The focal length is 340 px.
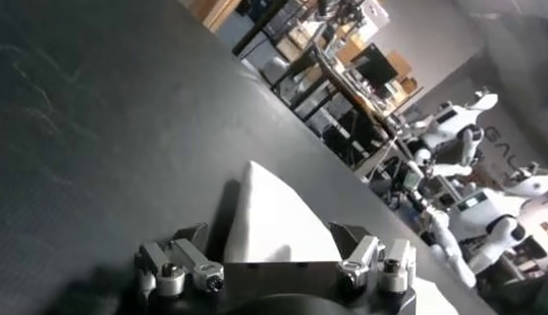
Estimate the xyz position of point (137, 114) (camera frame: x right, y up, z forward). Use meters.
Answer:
(-0.107, 0.033, 0.255)

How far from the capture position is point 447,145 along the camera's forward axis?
111.21 inches

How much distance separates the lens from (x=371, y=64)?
391.2 centimetres

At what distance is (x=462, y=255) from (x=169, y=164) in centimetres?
202.2

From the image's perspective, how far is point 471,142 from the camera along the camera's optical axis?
260.8 centimetres

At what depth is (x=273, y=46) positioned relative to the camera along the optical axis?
573.9 centimetres

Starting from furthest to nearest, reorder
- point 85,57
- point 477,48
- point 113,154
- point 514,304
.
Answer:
point 477,48 → point 514,304 → point 85,57 → point 113,154

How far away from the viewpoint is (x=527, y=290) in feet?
7.276

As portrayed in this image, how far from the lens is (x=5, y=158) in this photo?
0.155 meters

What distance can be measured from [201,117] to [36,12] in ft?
0.516

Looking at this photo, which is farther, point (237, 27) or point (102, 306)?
point (237, 27)

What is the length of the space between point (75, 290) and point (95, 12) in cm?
26.4

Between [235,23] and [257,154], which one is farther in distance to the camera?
[235,23]

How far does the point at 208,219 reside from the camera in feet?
0.799

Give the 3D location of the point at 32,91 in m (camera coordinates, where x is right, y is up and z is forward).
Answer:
(-0.145, 0.040, 0.191)

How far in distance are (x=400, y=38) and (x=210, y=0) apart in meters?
6.720

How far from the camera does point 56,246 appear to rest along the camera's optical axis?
0.149m

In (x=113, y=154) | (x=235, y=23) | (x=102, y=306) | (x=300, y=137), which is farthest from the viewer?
(x=235, y=23)

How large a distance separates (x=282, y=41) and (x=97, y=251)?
6.074 meters

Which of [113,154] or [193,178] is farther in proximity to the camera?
[193,178]

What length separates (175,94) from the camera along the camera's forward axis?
0.322 metres

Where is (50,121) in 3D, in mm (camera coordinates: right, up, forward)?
(-131, 21, 188)

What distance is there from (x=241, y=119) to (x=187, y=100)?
0.090 meters
